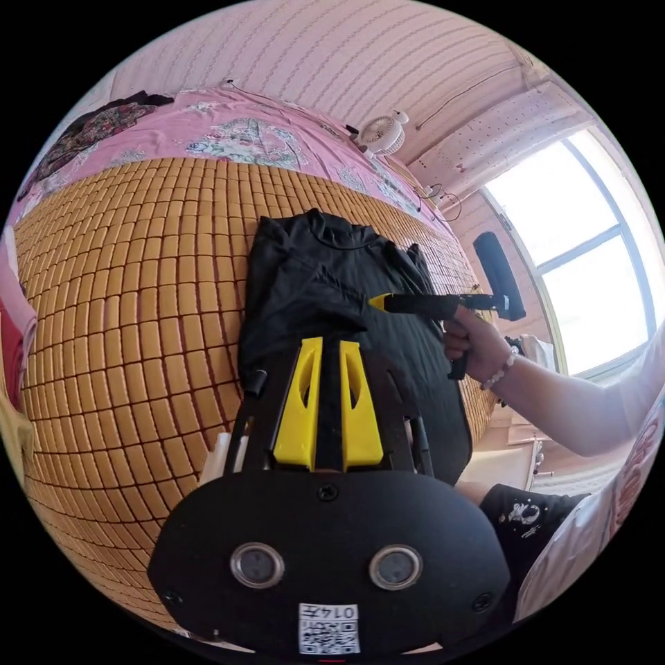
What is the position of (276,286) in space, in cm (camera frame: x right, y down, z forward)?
(-8.0, -7.1, 25.4)

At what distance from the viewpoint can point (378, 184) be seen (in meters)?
0.633

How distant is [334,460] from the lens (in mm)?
219

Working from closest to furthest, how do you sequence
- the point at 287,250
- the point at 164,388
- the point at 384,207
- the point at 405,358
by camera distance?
the point at 164,388, the point at 287,250, the point at 405,358, the point at 384,207

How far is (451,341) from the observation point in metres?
0.219

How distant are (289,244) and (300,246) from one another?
2.5 centimetres

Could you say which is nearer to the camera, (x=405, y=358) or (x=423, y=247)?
(x=405, y=358)

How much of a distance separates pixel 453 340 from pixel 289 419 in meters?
0.222

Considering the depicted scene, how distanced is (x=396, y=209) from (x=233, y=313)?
70.5cm

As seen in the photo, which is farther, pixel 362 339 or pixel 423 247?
pixel 423 247

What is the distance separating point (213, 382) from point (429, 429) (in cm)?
38.8

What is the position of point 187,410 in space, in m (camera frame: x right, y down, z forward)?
(-0.152, 0.074, 0.159)

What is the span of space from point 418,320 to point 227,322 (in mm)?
397

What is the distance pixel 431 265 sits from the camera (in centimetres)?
61.3

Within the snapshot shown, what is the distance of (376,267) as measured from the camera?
1.323 feet

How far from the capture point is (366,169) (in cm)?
63.3

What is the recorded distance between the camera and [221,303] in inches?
8.37

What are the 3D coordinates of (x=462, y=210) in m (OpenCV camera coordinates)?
(1.168, -1.177, 1.335)

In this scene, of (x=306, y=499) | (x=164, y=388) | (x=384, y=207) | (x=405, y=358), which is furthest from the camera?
(x=384, y=207)

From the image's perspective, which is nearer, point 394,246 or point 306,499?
point 306,499

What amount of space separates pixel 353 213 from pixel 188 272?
0.414m

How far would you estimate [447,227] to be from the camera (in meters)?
1.030

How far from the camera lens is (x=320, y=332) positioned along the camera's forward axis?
0.903ft
